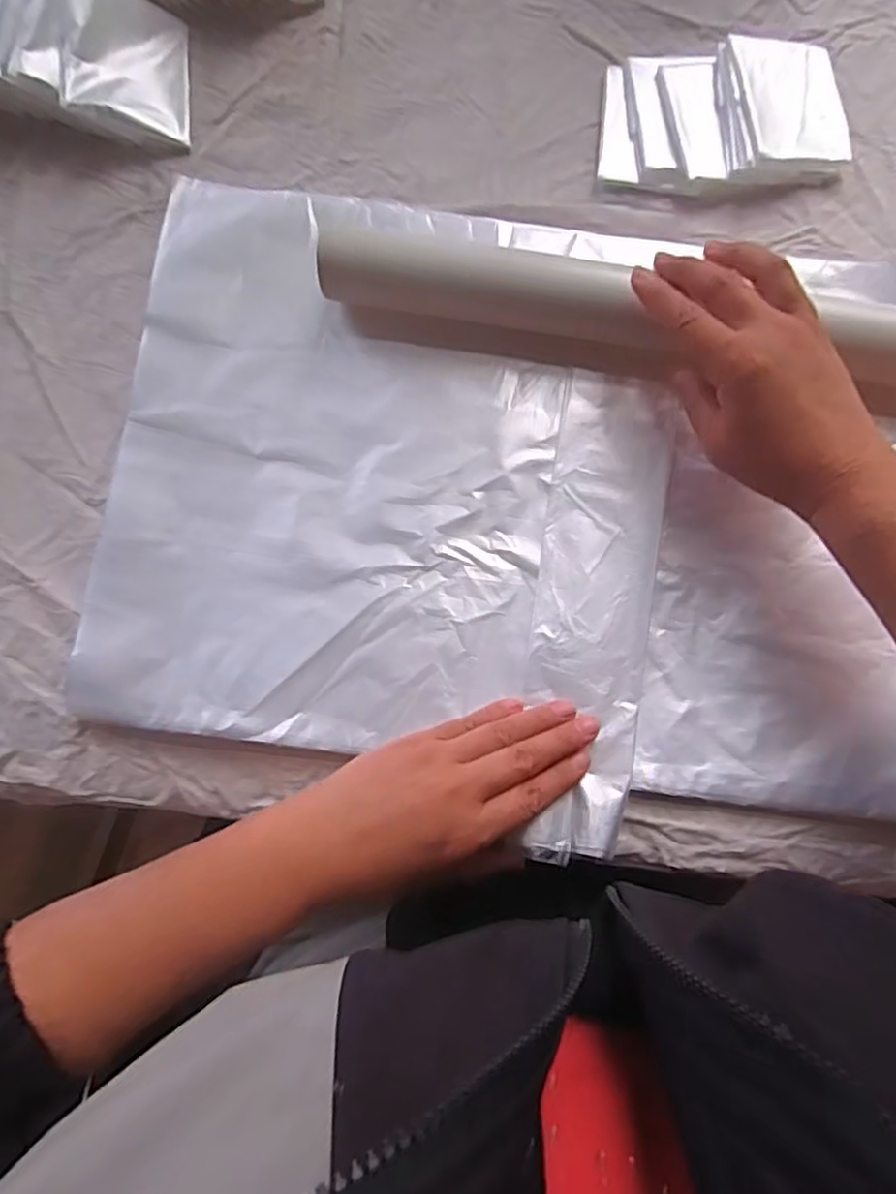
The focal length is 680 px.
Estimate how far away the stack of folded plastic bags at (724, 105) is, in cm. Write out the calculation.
Opposite edges: (598, 138), (845, 111)
Actual size ≈ 15.3 cm
Size in the image = √((845 − 598)² + (138 − 111)²) = 248 px
Distance = focal length × actual size ÷ size in the image = 680 × 15.3 ÷ 248 = 42.0 cm
